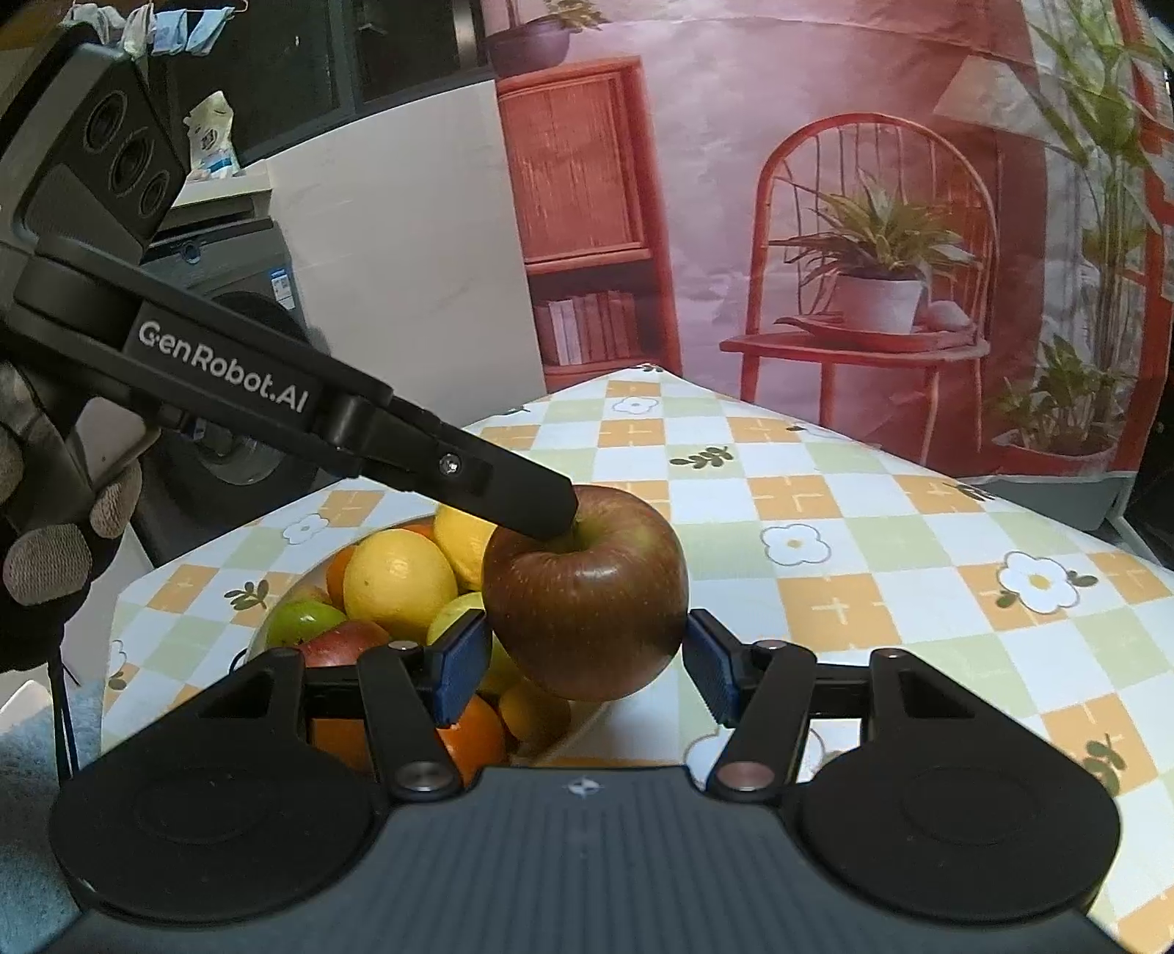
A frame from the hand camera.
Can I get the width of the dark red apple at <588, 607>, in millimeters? 51
